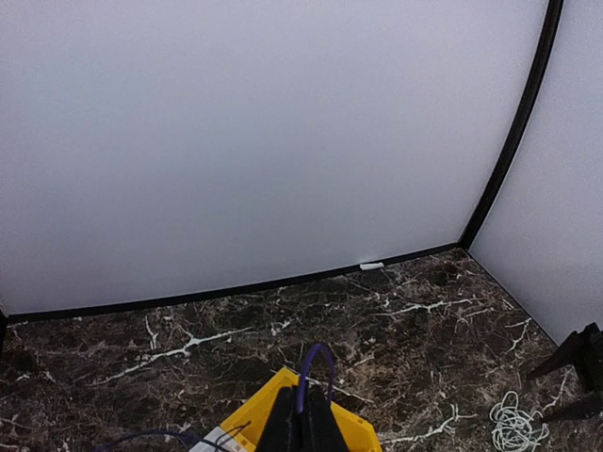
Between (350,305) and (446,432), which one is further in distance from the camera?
(350,305)

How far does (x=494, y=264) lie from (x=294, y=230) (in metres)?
0.636

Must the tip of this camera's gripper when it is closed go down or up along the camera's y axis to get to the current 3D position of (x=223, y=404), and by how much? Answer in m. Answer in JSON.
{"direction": "down", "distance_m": 0.199}

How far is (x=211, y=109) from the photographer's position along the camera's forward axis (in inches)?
16.23

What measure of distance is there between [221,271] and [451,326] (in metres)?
0.479

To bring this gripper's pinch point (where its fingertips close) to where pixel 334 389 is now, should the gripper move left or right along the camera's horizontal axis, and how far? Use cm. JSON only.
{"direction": "right", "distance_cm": 6.1}

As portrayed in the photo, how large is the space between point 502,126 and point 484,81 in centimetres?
17.6

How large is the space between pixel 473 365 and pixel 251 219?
503mm

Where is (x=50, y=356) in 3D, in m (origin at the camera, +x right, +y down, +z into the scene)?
(-0.394, 0.208, 0.391)

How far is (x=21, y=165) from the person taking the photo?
33.0cm

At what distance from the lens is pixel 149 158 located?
415 millimetres

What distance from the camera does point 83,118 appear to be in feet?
1.119

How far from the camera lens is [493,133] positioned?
2.235 ft

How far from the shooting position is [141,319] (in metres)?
0.499

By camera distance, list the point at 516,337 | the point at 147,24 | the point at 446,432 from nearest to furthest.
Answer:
the point at 147,24 → the point at 446,432 → the point at 516,337

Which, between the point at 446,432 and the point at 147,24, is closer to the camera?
the point at 147,24

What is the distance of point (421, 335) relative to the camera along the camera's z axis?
568 mm

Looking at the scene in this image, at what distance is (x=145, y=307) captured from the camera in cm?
52.3

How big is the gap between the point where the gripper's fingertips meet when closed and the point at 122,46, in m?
0.410

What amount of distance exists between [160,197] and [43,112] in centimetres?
21.6

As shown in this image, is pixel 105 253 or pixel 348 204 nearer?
pixel 105 253

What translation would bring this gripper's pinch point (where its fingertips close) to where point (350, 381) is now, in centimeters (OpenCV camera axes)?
(8.7, 19.2, 38.0)

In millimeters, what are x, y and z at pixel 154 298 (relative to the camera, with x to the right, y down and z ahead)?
(-264, 135, 563)

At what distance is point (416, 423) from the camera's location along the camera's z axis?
1.365 feet

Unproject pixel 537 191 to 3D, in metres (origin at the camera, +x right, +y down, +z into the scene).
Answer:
(0.635, -0.094, 0.674)

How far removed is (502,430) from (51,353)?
2.520 feet

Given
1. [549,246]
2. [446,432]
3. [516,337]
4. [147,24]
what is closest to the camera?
[147,24]
